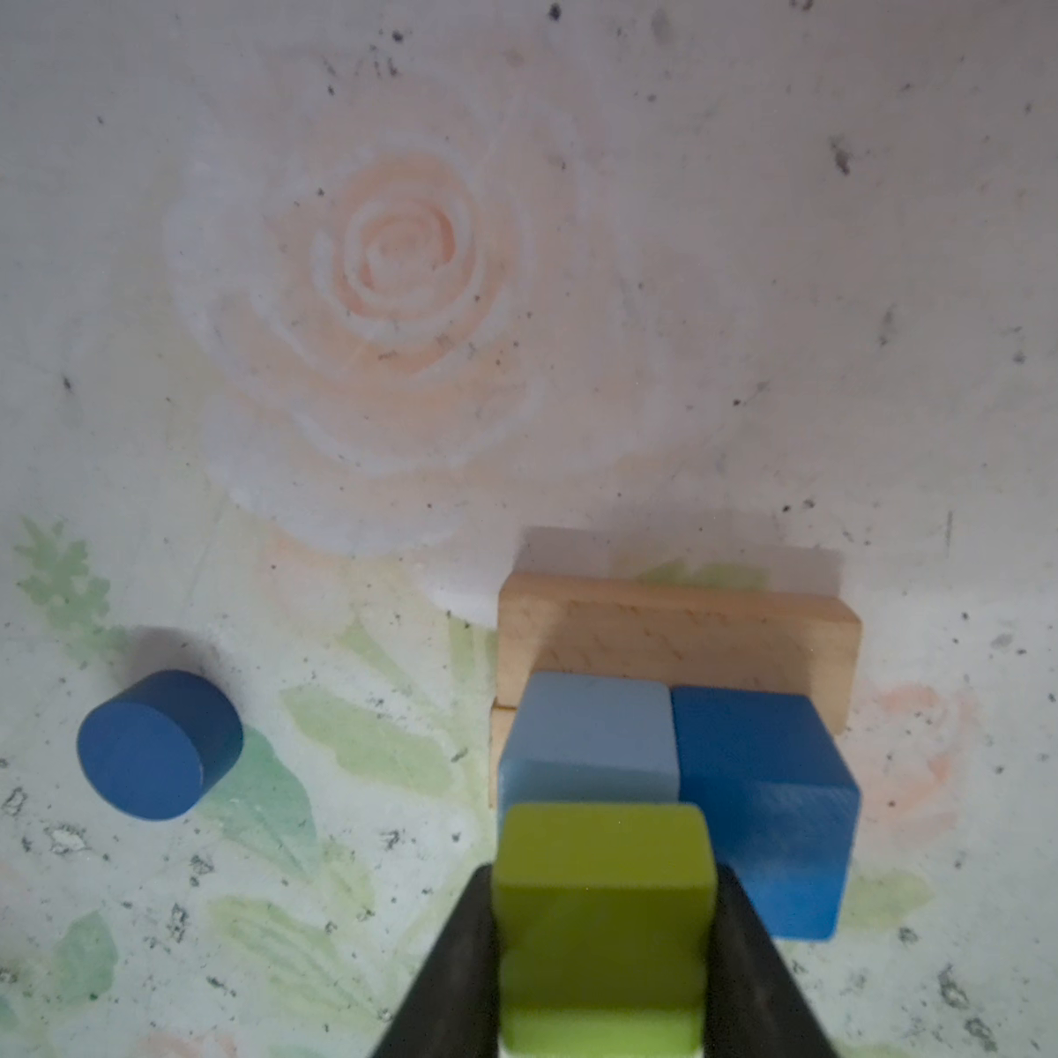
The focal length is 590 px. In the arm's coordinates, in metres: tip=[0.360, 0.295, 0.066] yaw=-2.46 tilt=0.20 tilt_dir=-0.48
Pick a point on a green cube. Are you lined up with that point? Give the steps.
Green cube: pixel (603, 879)
Going straight down, the gripper lands at: (595, 902)
Error right in the picture ≈ 0.002 m
Error up in the picture ≈ 0.014 m
Picture right, in the arm's axes = (cos(yaw), sin(yaw)) = (cos(-2.46), sin(-2.46)) = (-0.777, -0.630)
Picture up, in the arm's axes = (-sin(yaw), cos(yaw)) = (0.630, -0.777)
Move = error right * picture right + error up * picture up = 0.002 * (-0.777, -0.630) + 0.014 * (0.630, -0.777) = (0.007, -0.012) m
Target = tip + move = (0.360, 0.295) + (0.007, -0.012) = (0.367, 0.283) m
Length of the move = sqrt(0.007^2 + (-0.012)^2) = 0.014 m
Lined up (within 0.02 m)? 0.014 < 0.02, so yes
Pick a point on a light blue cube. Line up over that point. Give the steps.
Light blue cube: pixel (590, 733)
Going straight down, the gripper lands at: (595, 902)
Error right in the picture ≈ -0.003 m
Error up in the picture ≈ 0.018 m
Picture right, in the arm's axes = (cos(yaw), sin(yaw)) = (cos(-2.46), sin(-2.46)) = (-0.777, -0.630)
Picture up, in the arm's axes = (-sin(yaw), cos(yaw)) = (0.630, -0.777)
Move = error right * picture right + error up * picture up = -0.003 * (-0.777, -0.630) + 0.018 * (0.630, -0.777) = (0.014, -0.012) m
Target = tip + move = (0.360, 0.295) + (0.014, -0.012) = (0.374, 0.283) m
Length of the move = sqrt(0.014^2 + (-0.012)^2) = 0.018 m
Already lined up (within 0.02 m)? 0.018 < 0.02, so yes
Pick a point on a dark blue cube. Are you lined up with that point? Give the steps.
Dark blue cube: pixel (766, 786)
Going straight down, the gripper lands at: (595, 902)
Error right in the picture ≈ 0.027 m
Error up in the picture ≈ 0.014 m
Picture right, in the arm's axes = (cos(yaw), sin(yaw)) = (cos(-2.46), sin(-2.46)) = (-0.777, -0.630)
Picture up, in the arm's axes = (-sin(yaw), cos(yaw)) = (0.630, -0.777)
Move = error right * picture right + error up * picture up = 0.027 * (-0.777, -0.630) + 0.014 * (0.630, -0.777) = (-0.012, -0.028) m
Target = tip + move = (0.360, 0.295) + (-0.012, -0.028) = (0.348, 0.267) m
Length of the move = sqrt((-0.012)^2 + (-0.028)^2) = 0.030 m
Lined up (within 0.02 m)? 0.030 >= 0.02, so no
